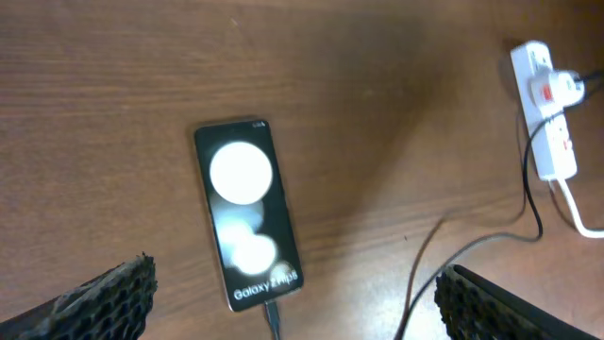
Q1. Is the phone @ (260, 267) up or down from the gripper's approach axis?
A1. down

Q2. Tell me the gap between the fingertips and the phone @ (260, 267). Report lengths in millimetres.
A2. 193 millimetres

